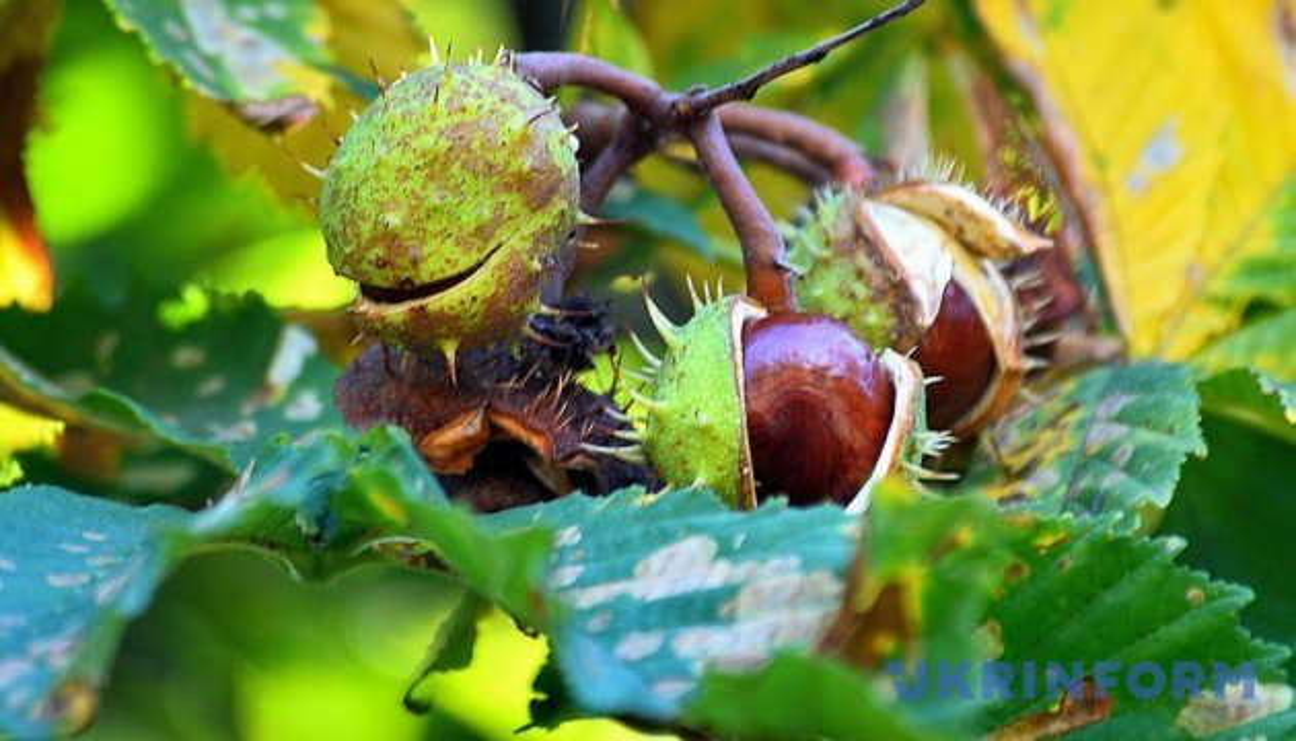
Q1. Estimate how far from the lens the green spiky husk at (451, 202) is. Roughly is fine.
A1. 41 centimeters

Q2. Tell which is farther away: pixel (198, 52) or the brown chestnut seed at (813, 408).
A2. Pixel (198, 52)

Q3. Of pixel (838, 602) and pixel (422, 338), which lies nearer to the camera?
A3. Pixel (838, 602)

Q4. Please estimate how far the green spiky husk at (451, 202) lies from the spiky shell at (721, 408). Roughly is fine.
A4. 6 centimeters

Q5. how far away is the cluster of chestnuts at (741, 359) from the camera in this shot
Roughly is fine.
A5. 42 centimeters

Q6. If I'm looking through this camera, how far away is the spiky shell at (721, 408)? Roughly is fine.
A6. 41 centimeters

